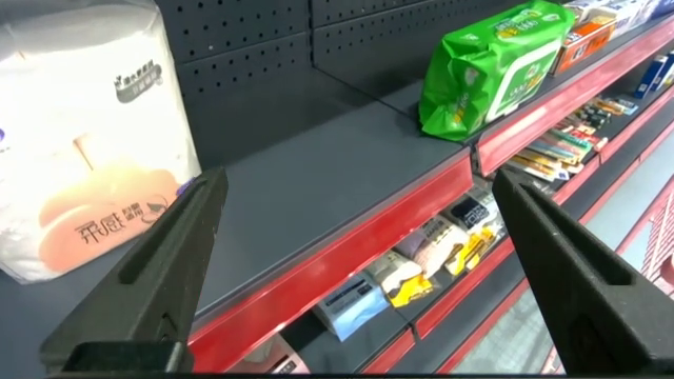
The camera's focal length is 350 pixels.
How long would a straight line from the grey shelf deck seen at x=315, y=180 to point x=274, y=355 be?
around 39.3 centimetres
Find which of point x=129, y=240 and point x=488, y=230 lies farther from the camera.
point x=488, y=230
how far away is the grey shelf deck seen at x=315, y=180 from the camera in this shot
around 34.9 centimetres
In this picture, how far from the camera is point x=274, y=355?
around 60.0 centimetres
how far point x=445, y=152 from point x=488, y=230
around 45.5 centimetres
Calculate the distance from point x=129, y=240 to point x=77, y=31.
around 17.5 centimetres
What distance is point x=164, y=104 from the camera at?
around 26.0 centimetres
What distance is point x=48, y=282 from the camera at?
around 28.7 centimetres
